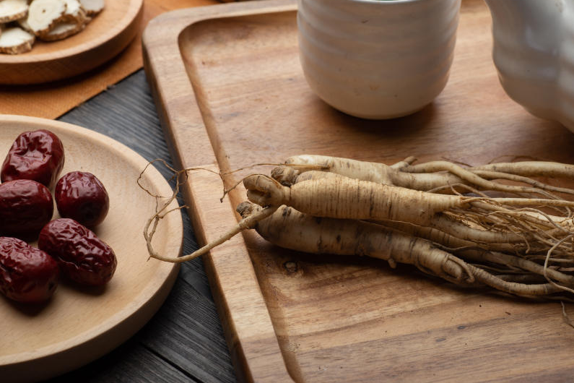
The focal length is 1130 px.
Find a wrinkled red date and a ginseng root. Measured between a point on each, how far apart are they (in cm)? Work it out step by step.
Wrinkled red date: at (78, 251), depth ≈ 43.8 cm
Ginseng root: at (375, 246), depth ≈ 46.0 cm
Difference in the image plane ≈ 11.6 cm
Depth difference = 46.0 - 43.8 = 2.2 cm
Total distance = √(difference in the image plane² + depth difference²) = √(11.6² + 2.2²) = 11.8 cm
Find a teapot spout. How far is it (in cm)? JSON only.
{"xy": [519, 27], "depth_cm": 47.3}
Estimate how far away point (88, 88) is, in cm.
56.3
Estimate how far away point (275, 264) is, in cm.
46.4
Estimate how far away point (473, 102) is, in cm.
54.3
